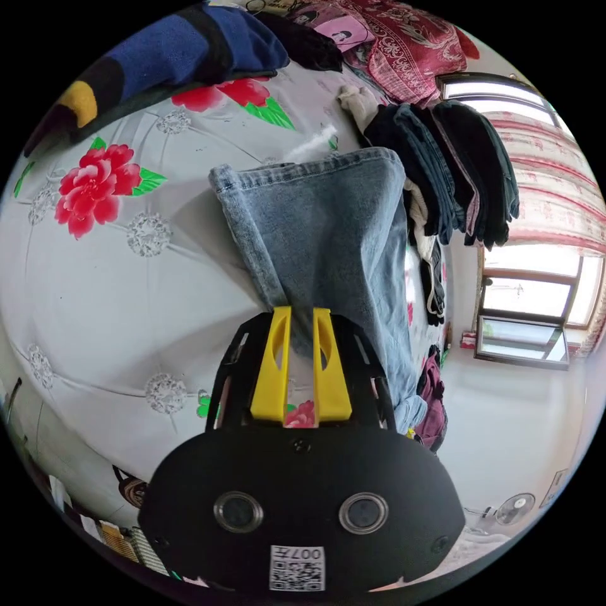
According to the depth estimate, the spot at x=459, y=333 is one hundred seventy-one centimetres from the camera.
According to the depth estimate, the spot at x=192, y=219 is eleven centimetres from the camera.
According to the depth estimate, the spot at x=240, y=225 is thirteen centimetres from the camera.
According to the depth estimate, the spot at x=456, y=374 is one hundred fifty-nine centimetres from the camera.
